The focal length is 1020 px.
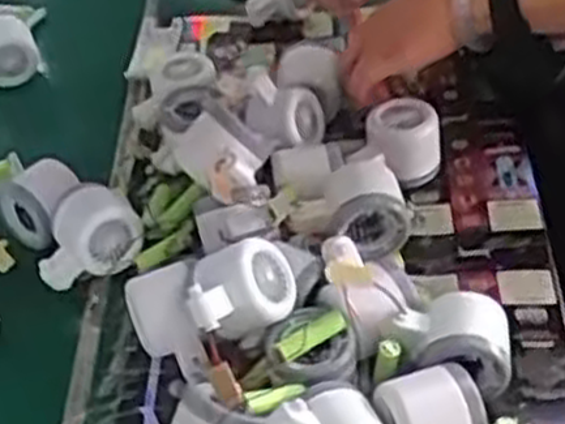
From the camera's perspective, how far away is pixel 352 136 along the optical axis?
2.885 ft

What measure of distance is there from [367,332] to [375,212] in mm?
102

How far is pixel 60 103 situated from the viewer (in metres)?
1.31

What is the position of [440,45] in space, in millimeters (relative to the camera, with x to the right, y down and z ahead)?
(124, -130, 821)

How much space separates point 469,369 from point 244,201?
20.1 centimetres

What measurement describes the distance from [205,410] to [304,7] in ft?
1.70

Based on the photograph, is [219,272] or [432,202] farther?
[432,202]

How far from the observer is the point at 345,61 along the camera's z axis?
866 millimetres

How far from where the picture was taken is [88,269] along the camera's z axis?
30.34 inches

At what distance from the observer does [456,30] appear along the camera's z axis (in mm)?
810

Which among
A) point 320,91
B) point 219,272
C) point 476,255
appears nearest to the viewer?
point 219,272

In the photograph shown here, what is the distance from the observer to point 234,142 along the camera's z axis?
2.455 ft

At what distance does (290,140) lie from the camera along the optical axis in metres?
0.84

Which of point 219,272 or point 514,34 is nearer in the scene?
point 219,272

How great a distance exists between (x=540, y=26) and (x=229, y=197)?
0.26m

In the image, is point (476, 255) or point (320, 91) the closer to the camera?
point (476, 255)

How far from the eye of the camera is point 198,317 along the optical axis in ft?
2.07

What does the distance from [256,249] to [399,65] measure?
9.78 inches

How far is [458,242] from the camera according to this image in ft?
2.57

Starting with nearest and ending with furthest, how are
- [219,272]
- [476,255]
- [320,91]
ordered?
[219,272]
[476,255]
[320,91]

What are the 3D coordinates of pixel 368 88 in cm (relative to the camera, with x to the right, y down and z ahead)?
(7.0, -10.1, 84.9)

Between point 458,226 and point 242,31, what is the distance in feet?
1.11

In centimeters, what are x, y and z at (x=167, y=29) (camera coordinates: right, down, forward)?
(-11.3, -17.8, 102.0)
